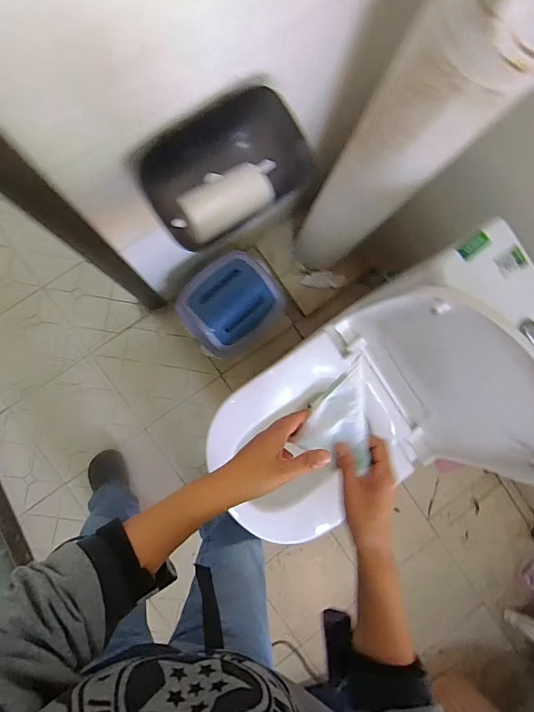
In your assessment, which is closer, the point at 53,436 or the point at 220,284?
the point at 220,284

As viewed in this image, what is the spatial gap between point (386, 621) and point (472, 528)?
1285 mm

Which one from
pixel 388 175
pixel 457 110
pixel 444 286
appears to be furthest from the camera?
pixel 388 175

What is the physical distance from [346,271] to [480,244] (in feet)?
2.21

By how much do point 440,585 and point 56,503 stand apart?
1427 millimetres

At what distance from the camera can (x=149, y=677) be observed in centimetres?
31.4

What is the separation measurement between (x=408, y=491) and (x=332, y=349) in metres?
0.82

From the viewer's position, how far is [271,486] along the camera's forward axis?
1.374ft

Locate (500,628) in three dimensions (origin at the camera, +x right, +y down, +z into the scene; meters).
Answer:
(0.927, 1.081, 1.566)

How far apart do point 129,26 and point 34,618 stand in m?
0.55

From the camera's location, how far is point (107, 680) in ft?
0.99

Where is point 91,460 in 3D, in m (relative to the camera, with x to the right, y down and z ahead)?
(-0.591, 0.352, 1.327)

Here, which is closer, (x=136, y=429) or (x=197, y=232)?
(x=197, y=232)

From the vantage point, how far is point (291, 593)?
4.452 ft

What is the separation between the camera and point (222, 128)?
2.016ft

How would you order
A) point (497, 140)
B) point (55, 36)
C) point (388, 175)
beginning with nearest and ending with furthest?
point (55, 36)
point (388, 175)
point (497, 140)

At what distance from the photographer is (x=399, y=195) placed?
79.7cm

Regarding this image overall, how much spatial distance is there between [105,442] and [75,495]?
20.2cm

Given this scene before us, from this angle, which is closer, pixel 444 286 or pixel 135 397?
pixel 444 286

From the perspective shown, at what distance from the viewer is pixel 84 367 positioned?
1350 mm

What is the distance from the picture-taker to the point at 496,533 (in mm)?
1499

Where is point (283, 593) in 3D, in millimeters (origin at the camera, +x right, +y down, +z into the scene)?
(59, 825, 1367)

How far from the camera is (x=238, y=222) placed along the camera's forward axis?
1.947 feet
